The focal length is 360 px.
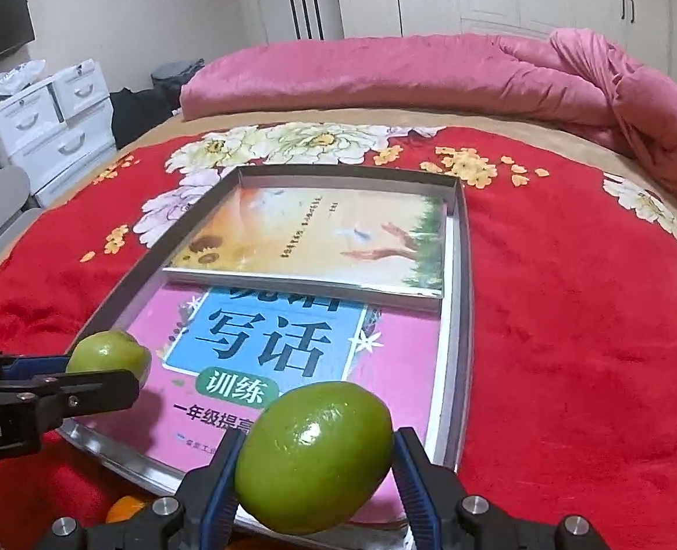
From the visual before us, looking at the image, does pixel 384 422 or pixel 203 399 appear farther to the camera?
pixel 203 399

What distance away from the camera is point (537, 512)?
0.116m

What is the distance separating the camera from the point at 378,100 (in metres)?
0.621

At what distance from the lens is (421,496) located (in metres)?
0.073

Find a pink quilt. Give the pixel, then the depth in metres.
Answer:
(442, 76), 0.577 metres

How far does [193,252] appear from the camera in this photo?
0.275 meters

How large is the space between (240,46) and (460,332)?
340.7 centimetres

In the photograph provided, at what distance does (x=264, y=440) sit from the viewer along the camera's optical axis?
0.303 feet

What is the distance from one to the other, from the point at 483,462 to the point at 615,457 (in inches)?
3.23

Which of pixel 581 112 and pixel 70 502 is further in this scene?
pixel 581 112

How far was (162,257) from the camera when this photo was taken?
0.266 metres

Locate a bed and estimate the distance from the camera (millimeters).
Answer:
(587,403), 154 millimeters

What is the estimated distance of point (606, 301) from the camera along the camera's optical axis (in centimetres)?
20.6

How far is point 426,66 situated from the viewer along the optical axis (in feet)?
1.964

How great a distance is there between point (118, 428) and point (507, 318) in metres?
0.246

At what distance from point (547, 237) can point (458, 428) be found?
206 mm

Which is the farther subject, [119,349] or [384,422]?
[119,349]

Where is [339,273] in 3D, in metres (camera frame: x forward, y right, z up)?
(0.238, 0.001, 0.001)

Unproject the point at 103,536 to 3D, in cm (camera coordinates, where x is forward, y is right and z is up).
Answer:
(5.3, -5.6, -5.8)
